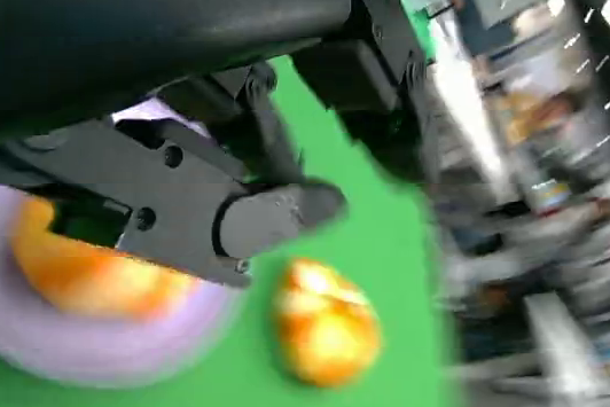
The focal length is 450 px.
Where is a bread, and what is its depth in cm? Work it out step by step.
Pixel: (84, 267)
Endpoints: (13, 233), (166, 314)
Span in the image = sqrt((166 - 13)**2 + (314 - 233)**2) = 173 px
Physical span ~ 9.1 cm
Depth = focal length * physical span / span in the image = 450 * 9.1 / 173 = 23.7 cm
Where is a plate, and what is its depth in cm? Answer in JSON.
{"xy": [100, 353], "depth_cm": 23.7}
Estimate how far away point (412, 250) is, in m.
0.715
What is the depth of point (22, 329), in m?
0.211
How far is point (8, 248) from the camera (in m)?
0.225
